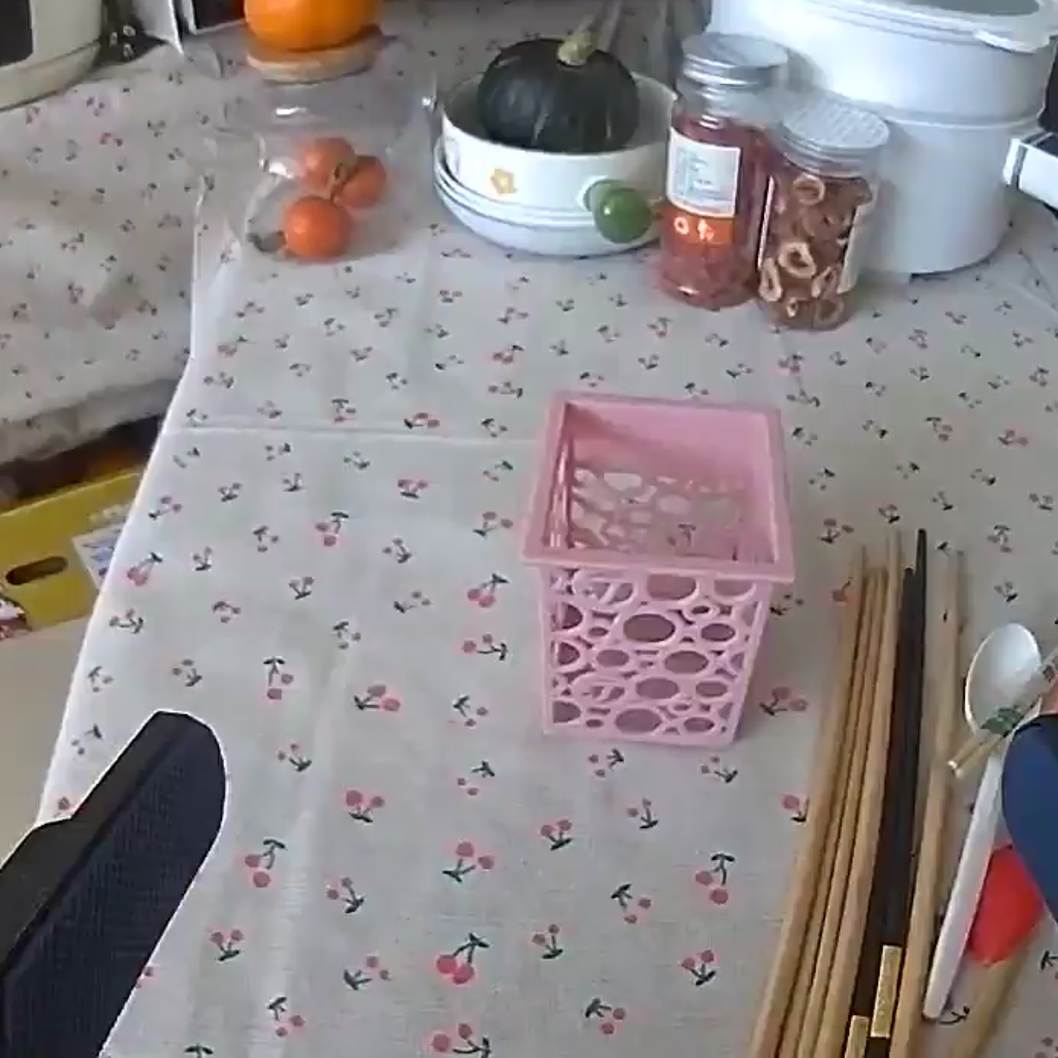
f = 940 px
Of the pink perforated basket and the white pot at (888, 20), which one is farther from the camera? My answer is the white pot.
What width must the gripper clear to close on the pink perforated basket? Somewhere near 0.074 m.
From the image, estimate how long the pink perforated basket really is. Around 0.118 m, longest side.
